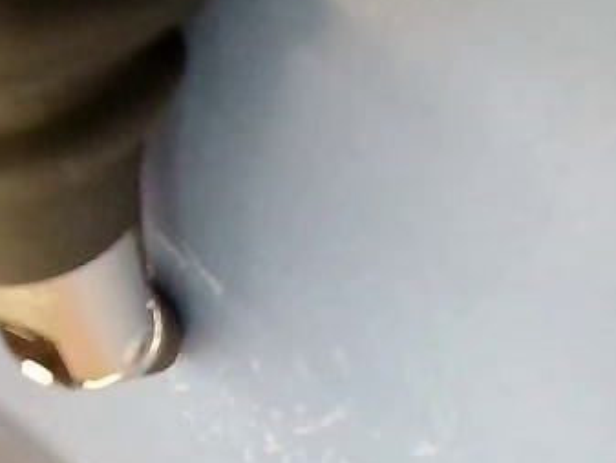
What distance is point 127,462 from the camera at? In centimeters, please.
14.0 centimeters.
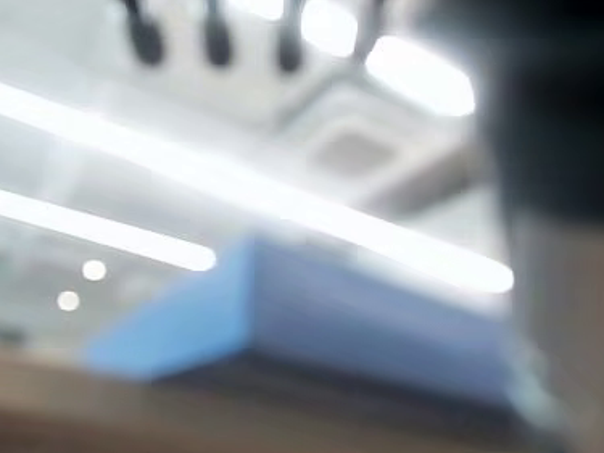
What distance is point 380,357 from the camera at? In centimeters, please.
17.7 centimeters.
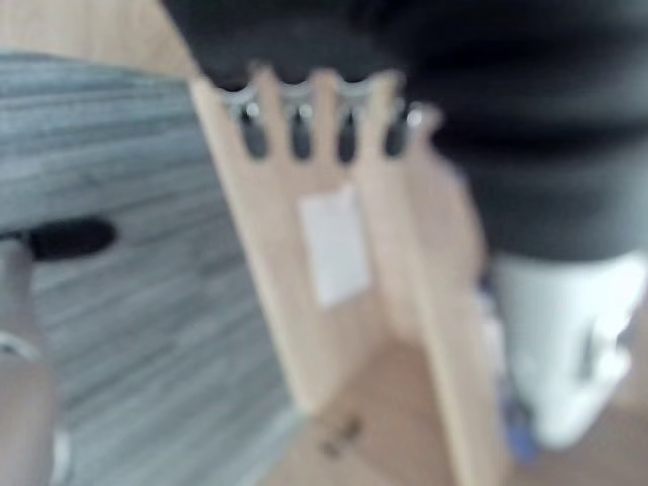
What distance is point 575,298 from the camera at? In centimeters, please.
9.5 centimeters.
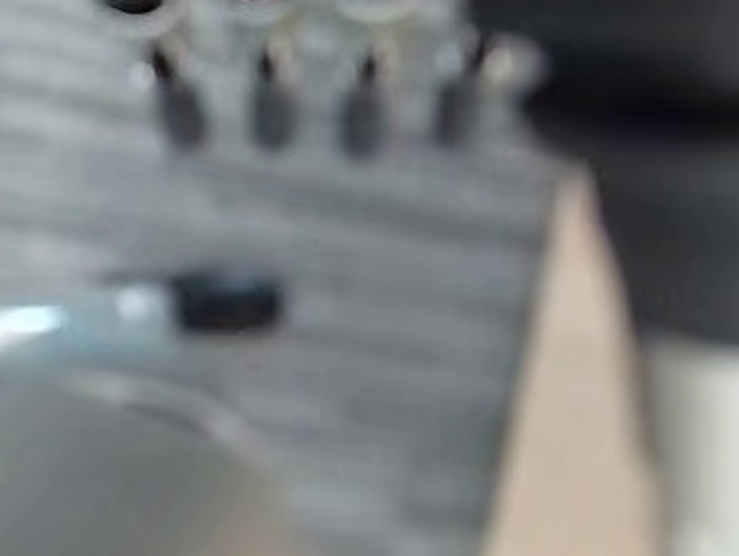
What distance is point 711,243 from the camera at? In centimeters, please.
11.2 centimeters.
